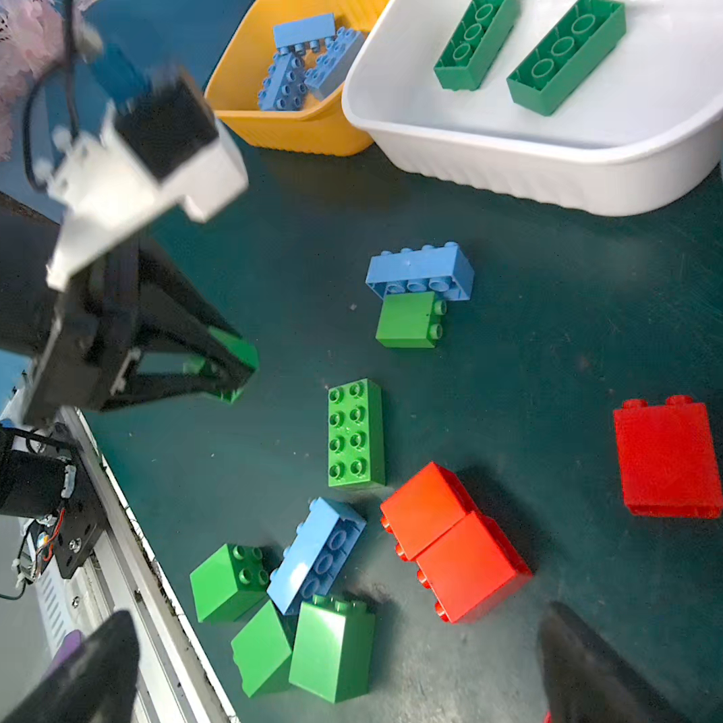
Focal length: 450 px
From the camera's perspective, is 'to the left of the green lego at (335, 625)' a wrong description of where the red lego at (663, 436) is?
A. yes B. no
A.

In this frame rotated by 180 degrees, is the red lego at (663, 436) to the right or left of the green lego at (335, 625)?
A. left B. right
A.

